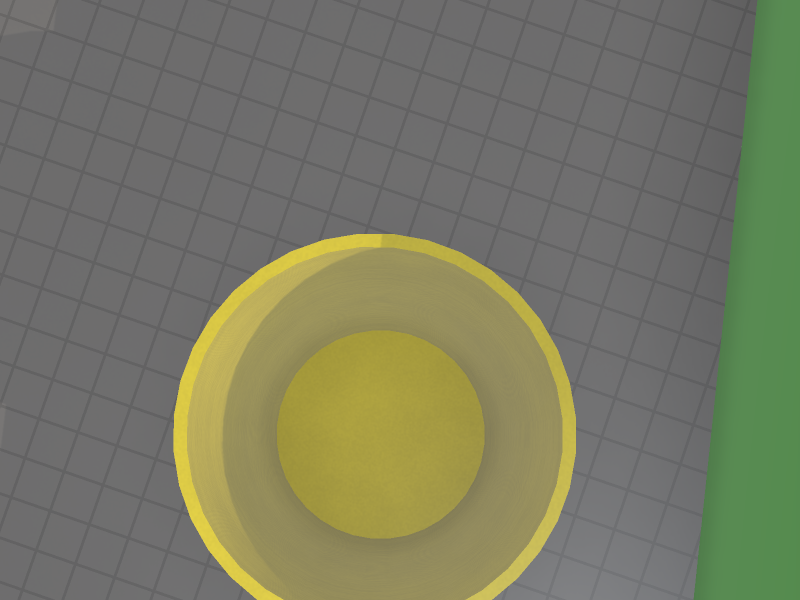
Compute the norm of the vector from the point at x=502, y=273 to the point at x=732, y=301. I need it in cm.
6 cm

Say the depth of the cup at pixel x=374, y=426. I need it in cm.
59 cm

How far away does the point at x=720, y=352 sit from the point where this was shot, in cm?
59 cm

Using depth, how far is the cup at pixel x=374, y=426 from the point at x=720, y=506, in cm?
10 cm

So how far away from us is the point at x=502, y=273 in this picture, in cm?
60 cm

